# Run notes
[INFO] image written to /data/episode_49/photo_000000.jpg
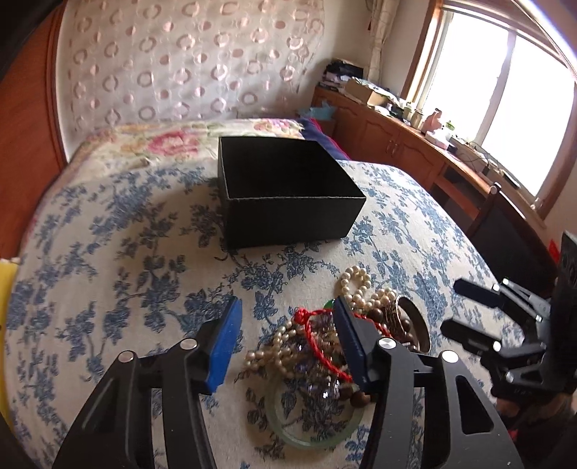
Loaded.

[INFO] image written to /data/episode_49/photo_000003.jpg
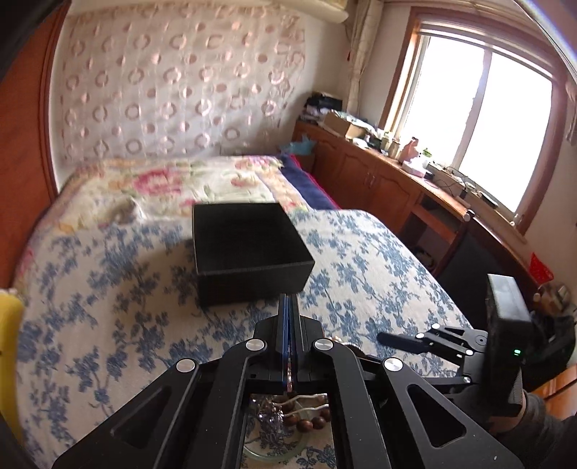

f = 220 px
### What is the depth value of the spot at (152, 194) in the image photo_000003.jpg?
Approx. 85.6cm.

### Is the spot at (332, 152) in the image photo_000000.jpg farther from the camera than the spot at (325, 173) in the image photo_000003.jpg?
No.

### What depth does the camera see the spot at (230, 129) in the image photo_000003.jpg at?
Approx. 182.5cm.

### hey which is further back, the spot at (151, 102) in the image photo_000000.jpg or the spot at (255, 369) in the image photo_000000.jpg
The spot at (151, 102) in the image photo_000000.jpg.

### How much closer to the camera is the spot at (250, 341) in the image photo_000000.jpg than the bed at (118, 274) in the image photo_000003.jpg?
7.6cm.

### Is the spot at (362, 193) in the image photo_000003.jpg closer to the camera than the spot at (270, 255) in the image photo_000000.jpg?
No.

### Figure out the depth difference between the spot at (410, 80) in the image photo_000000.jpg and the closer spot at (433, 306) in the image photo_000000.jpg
Approx. 109.7cm.

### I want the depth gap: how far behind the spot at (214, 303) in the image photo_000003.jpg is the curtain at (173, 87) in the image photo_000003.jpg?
Approx. 107.9cm.

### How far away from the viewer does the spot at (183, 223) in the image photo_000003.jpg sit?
Approx. 32.6cm.

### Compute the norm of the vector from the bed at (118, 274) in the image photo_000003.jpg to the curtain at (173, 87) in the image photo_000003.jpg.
Approx. 188.3cm.

